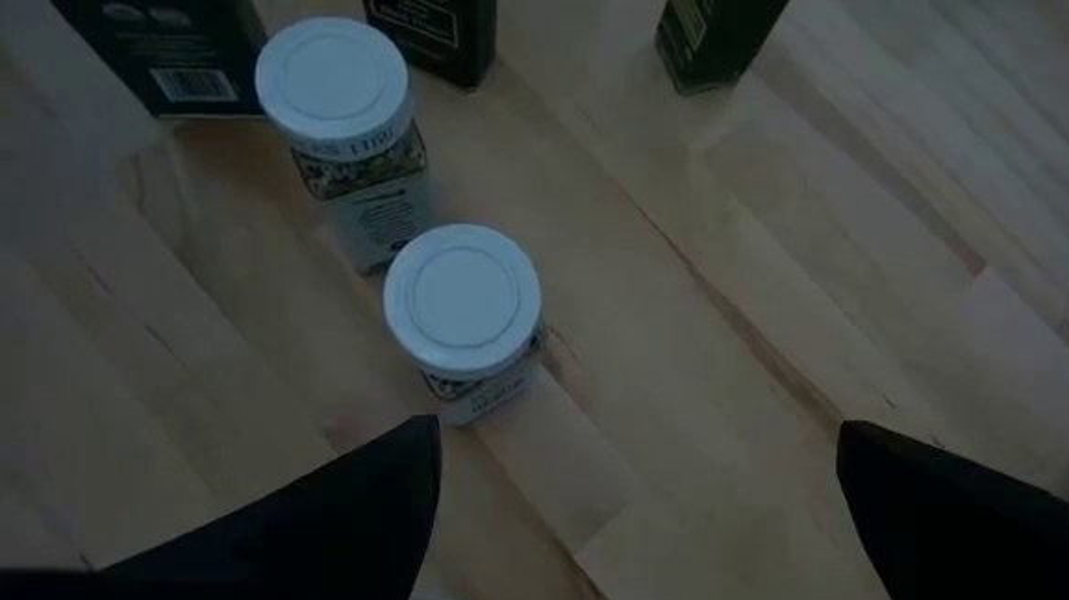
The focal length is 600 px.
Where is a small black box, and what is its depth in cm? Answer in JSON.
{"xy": [714, 30], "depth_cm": 28.6}
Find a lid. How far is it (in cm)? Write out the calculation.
Pixel: (464, 284)
Edges: (384, 302), (540, 302)
Size in pixels = 540 − 384 = 156 px
True size ≈ 4.4 cm
Distance = focal length × true size ÷ size in pixels = 600 × 4.4 ÷ 156 = 16.9 cm
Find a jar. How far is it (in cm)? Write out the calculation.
Pixel: (332, 71)
Edges: (297, 167), (413, 104)
Size in pixels = √((413 − 297)² + (167 − 104)²) = 132 px
True size ≈ 4.4 cm
Distance = focal length × true size ÷ size in pixels = 600 × 4.4 ÷ 132 = 20.0 cm
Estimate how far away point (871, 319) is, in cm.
31.6
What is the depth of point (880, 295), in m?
0.32
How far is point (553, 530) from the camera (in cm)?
26.2
